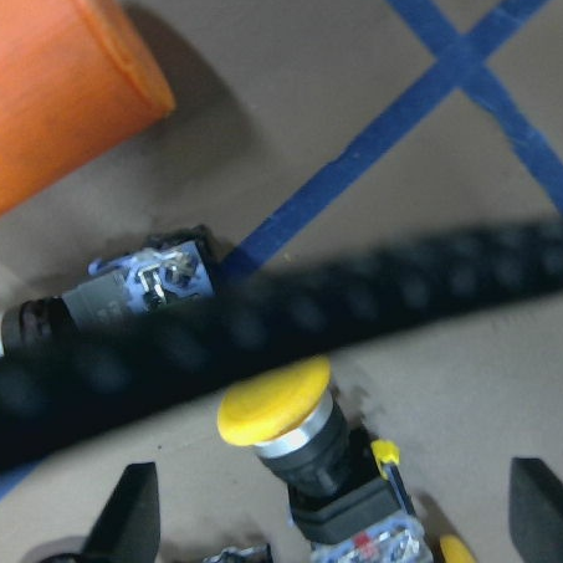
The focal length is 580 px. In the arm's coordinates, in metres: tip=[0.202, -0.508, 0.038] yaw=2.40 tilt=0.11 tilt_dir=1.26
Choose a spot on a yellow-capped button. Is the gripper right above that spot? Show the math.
Yellow-capped button: pixel (265, 407)
Going straight down, the gripper lands at: (325, 457)
Error right in the picture ≈ -0.018 m
Error up in the picture ≈ 0.016 m
Picture right, in the arm's axes = (cos(yaw), sin(yaw)) = (cos(2.40), sin(2.40)) = (-0.737, 0.675)
Picture up, in the arm's axes = (-sin(yaw), cos(yaw)) = (-0.675, -0.737)
Move = error right × picture right + error up × picture up = -0.018 × (-0.737, 0.675) + 0.016 × (-0.675, -0.737) = (0.002, -0.024) m
Goal = tip + move = (0.202, -0.508) + (0.002, -0.024) = (0.204, -0.532) m
Length of the move = √(0.002² + (-0.024)²) = 0.024 m
Lined up (within 0.02 m)? 0.024 ≥ 0.02, so no
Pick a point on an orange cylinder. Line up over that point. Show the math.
Orange cylinder: pixel (39, 75)
Going straight down, the gripper lands at: (325, 457)
Error right in the picture ≈ -0.064 m
Error up in the picture ≈ 0.105 m
Picture right, in the arm's axes = (cos(yaw), sin(yaw)) = (cos(2.40), sin(2.40)) = (-0.737, 0.675)
Picture up, in the arm's axes = (-sin(yaw), cos(yaw)) = (-0.675, -0.737)
Move = error right × picture right + error up × picture up = -0.064 × (-0.737, 0.675) + 0.105 × (-0.675, -0.737) = (-0.024, -0.121) m
Goal = tip + move = (0.202, -0.508) + (-0.024, -0.121) = (0.178, -0.629) m
Length of the move = √((-0.024)² + (-0.121)²) = 0.123 m
Lined up before moving (within 0.02 m)? 0.123 ≥ 0.02, so no
